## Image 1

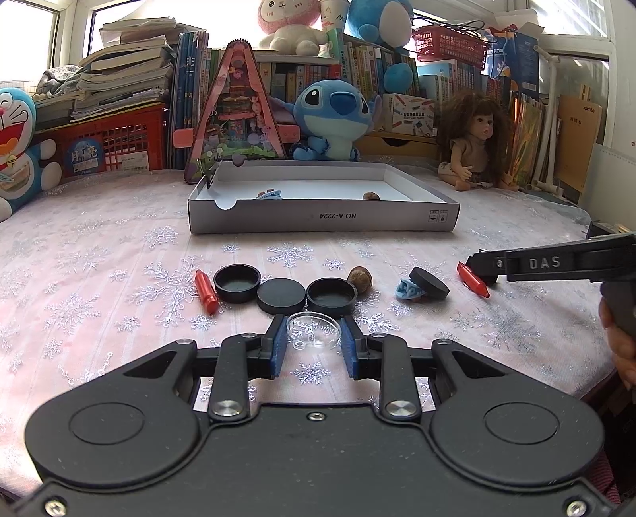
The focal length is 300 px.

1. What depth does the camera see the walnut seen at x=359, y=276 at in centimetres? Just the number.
20.7
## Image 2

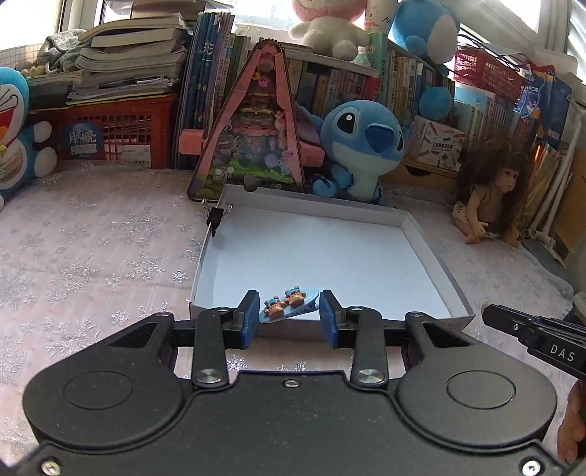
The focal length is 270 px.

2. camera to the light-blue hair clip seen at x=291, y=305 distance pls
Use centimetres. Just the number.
14.2
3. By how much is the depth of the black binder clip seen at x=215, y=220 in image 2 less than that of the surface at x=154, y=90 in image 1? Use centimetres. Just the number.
12.5
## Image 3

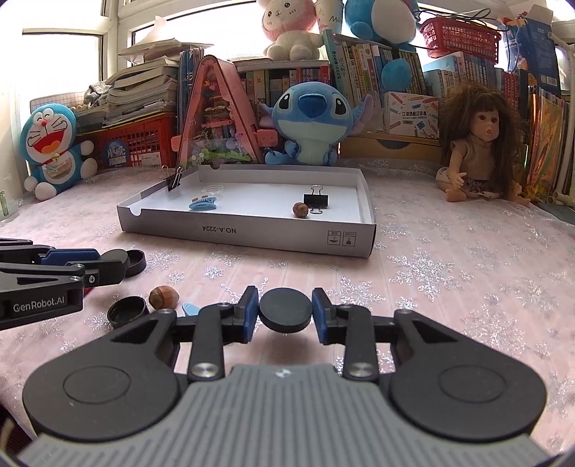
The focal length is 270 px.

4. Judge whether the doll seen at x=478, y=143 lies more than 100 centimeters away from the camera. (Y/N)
N
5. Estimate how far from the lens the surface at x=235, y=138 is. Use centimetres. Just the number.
46.9
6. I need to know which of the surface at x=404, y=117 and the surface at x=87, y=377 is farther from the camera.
surface at x=404, y=117
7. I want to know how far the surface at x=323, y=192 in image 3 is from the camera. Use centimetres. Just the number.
41.5
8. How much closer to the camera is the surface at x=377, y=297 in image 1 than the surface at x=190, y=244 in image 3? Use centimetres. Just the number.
6.6
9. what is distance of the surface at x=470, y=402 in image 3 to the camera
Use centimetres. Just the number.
3.8
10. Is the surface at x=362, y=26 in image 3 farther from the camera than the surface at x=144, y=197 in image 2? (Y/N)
Y
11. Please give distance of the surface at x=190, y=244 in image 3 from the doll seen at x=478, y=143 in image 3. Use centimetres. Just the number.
52.1
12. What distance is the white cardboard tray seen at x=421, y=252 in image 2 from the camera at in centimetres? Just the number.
37.8
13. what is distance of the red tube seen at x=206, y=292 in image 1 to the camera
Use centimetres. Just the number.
18.8
